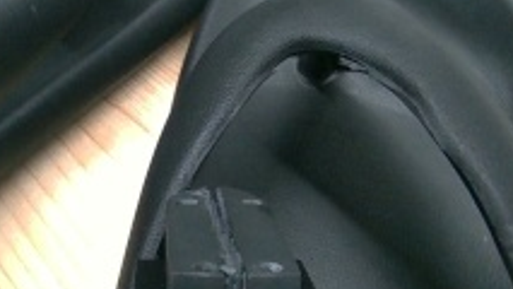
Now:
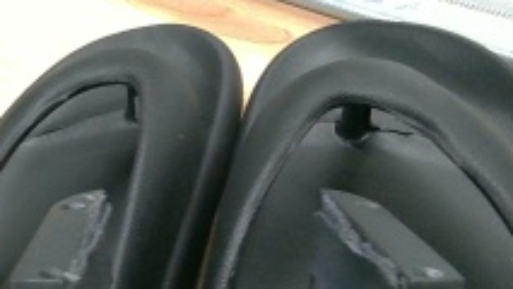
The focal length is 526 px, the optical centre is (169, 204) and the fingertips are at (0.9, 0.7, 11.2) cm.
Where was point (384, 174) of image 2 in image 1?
[348, 124]
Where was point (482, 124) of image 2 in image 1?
[467, 77]
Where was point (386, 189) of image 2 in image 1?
[350, 142]
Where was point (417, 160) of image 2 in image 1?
[388, 108]
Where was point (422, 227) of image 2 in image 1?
[385, 190]
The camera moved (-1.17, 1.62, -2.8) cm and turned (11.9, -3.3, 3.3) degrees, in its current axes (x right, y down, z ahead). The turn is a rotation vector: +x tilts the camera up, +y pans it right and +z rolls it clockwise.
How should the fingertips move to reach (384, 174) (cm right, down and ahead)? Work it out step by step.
Same point in image 1: (348, 124)
Lens distortion: small
With the camera's turn undone = (348, 124) rotated by (-11.9, 3.3, -3.3) degrees = (378, 222)
Shift in y = 222 - 174 = 48 px
Pixels from centre = 222 - 204 = 18 px
Depth = (focal length * move down - pixels from centre * move ahead) / shift = (526 * 1.62 - 18 * (-2.8)) / 48 = (852.12 - (-50.4)) / 48 = 902.52 / 48 = 18.8 cm
Right of the camera = (x - centre x) * depth / focal length = (384 - 169) * 18.8 / 526 = 7.7 cm
Down from the camera = (y - centre y) * depth / focal length = (174 - 204) * 18.8 / 526 = -1.1 cm
From the fingertips = (right, down, depth) - fingertips = (7.7, -1.1, 18.8) - (0.9, 0.7, 11.2) = (6.8, -1.8, 7.6) cm
Between the fingers? no
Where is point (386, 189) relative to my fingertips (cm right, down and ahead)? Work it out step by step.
Same point in image 1: (350, 142)
Lens distortion: small
With the camera's turn undone = (350, 142) rotated by (-11.9, 3.3, -3.3) degrees = (383, 240)
Shift in y = 240 - 189 = 51 px
Pixels from centre = 240 - 204 = 36 px
Depth = (focal length * move down - pixels from centre * move ahead) / shift = (526 * 1.62 - 36 * (-2.8)) / 51 = (852.12 - (-100.8)) / 51 = 952.92 / 51 = 18.7 cm
Right of the camera = (x - centre x) * depth / focal length = (386 - 169) * 18.7 / 526 = 7.7 cm
Down from the camera = (y - centre y) * depth / focal length = (189 - 204) * 18.7 / 526 = -0.5 cm
From the fingertips = (right, down, depth) - fingertips = (7.7, -0.5, 18.7) - (0.9, 0.7, 11.2) = (6.8, -1.2, 7.5) cm
Between the fingers? no
